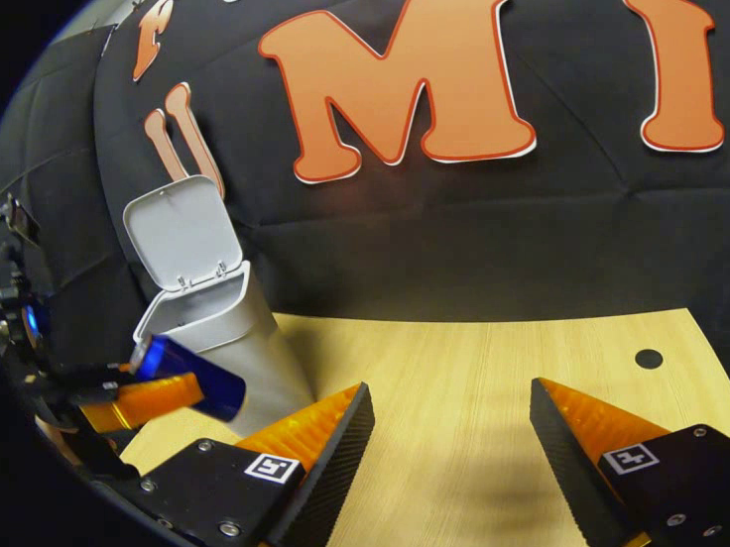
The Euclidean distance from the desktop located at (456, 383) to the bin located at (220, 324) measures 43 cm.
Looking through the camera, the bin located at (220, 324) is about 42 cm away.
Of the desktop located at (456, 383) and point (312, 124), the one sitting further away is the desktop located at (456, 383).
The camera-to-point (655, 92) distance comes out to 24 cm.
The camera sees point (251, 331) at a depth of 46 cm.
